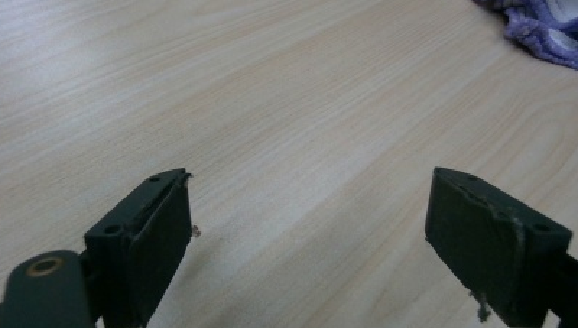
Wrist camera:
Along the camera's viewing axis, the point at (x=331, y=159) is 14.3 centimetres out.
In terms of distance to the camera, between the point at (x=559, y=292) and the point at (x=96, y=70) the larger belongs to the point at (x=96, y=70).
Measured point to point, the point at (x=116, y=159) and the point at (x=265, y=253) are 7.2 centimetres apart.
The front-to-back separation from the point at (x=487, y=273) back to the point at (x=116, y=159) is 5.6 centimetres.
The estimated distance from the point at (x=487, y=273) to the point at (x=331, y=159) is 8.0 centimetres.
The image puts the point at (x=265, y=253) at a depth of 11.6 centimetres.
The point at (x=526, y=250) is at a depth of 6.2 centimetres.
